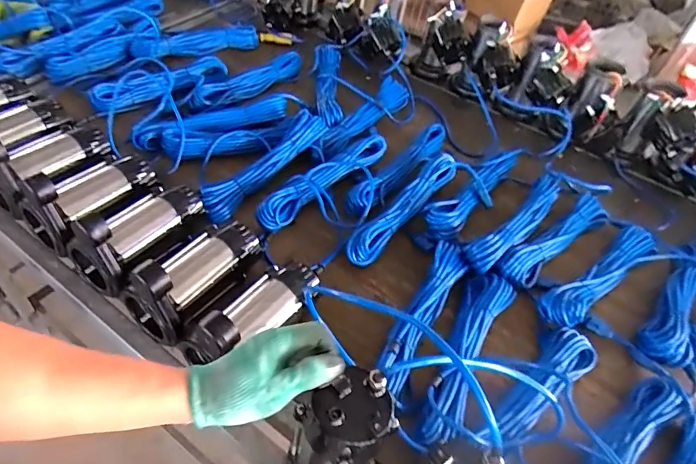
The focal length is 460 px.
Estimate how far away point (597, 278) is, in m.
0.86
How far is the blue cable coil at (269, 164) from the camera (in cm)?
100.2
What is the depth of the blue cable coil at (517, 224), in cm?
92.1
